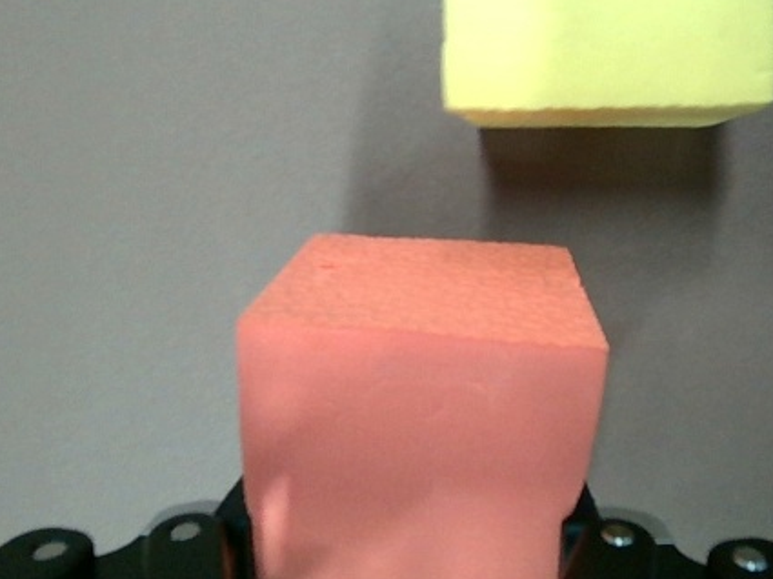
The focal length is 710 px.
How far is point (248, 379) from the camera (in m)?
0.11
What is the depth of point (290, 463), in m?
0.11
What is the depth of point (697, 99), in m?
0.12
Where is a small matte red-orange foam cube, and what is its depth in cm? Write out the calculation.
Location: (424, 375)
Endpoints: (242, 444), (592, 444)
Size in pixels = 592 - 242 = 350 px
Actual size ≈ 5.6 cm
Depth = focal length · actual size / size in pixels = 710 · 5.6 / 350 = 11.4 cm
